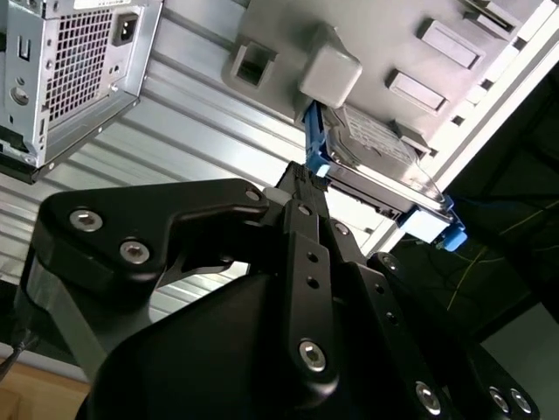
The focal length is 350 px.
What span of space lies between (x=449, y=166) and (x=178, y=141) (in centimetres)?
29.8

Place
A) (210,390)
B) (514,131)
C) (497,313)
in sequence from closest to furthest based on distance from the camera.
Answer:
1. (210,390)
2. (514,131)
3. (497,313)

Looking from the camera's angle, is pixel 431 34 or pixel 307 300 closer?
pixel 307 300

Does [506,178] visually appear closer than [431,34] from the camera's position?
No

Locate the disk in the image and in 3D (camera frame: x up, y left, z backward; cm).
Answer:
[376, 144], at (4.9, -7.5, -26.5)

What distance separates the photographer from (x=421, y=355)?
0.077 metres

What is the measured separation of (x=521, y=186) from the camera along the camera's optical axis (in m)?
1.266

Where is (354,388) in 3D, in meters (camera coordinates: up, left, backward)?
(-0.036, -0.015, -0.070)

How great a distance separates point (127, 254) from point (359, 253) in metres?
0.075

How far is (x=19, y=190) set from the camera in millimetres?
426

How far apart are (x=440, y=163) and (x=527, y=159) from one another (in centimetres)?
109.9

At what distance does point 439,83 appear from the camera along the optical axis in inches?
12.59

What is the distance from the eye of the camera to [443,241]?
234 millimetres

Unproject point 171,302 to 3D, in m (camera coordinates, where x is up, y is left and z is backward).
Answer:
(-0.143, 0.162, -0.526)

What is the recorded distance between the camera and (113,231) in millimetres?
73

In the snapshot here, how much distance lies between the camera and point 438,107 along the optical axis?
32.5 centimetres

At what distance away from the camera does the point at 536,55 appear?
0.313m

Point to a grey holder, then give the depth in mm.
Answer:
[441, 73], 315 mm

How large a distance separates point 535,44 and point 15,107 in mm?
404
